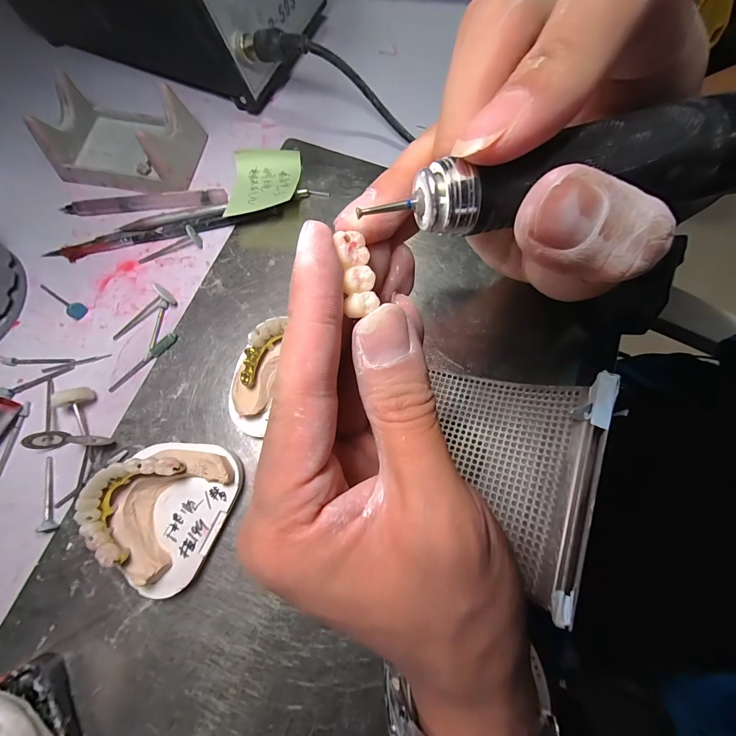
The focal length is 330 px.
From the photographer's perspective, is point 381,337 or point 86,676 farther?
point 86,676

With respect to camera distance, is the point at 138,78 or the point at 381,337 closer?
the point at 381,337

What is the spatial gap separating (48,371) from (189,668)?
0.655 ft

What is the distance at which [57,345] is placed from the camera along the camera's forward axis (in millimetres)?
222

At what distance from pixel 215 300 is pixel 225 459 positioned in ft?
0.371

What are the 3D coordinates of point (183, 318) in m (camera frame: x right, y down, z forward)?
(-0.129, -0.034, 0.228)

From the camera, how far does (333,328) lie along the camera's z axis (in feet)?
0.279

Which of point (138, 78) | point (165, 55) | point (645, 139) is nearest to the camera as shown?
point (645, 139)

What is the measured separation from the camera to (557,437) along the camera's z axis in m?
0.159

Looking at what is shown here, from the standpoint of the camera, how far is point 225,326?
22.6 centimetres

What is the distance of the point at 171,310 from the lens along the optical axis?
0.231 m

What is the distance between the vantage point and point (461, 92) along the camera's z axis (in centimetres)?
8.4

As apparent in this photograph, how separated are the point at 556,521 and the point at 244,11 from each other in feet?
1.247

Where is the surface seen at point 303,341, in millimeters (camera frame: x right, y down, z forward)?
(-16, -6, 81)

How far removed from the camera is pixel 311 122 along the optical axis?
27.9cm

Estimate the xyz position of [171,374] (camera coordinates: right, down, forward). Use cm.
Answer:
(-13.1, 0.5, 21.7)

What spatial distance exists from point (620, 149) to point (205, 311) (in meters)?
0.232

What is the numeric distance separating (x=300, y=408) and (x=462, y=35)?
0.335ft

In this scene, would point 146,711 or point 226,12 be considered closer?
point 146,711

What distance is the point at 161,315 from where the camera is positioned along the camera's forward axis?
228 mm

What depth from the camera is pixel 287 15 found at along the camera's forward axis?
0.272 meters

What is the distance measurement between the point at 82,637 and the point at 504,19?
310mm

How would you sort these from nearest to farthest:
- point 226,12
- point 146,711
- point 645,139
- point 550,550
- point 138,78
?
point 645,139 < point 550,550 < point 146,711 < point 226,12 < point 138,78
